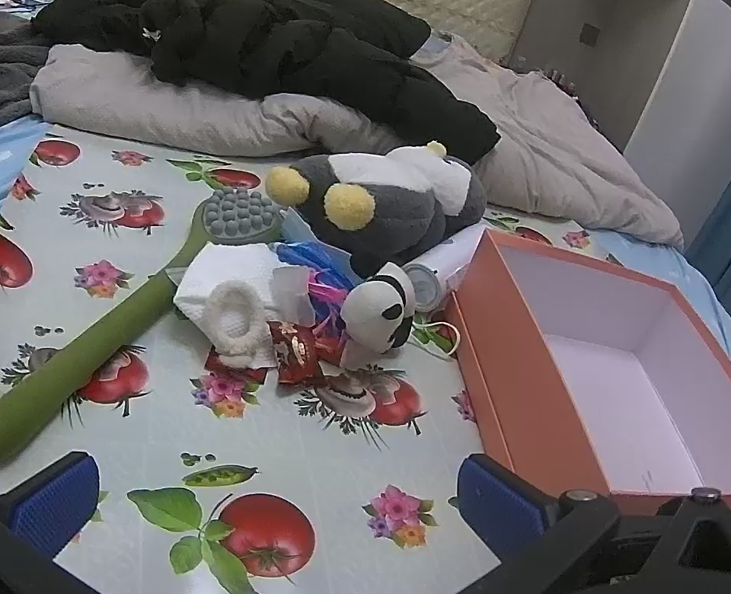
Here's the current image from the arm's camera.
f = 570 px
So how far away from us is pixel [62, 11] in this picture?
Answer:
About 35.7 inches
For this image, determine the depth of pixel [8, 267].
Answer:
About 18.4 inches
In terms of distance from the camera, does pixel [607, 228] exceed pixel [355, 158]?
Answer:
Yes
What's the depth to pixel [341, 342]?
Answer:
About 21.0 inches
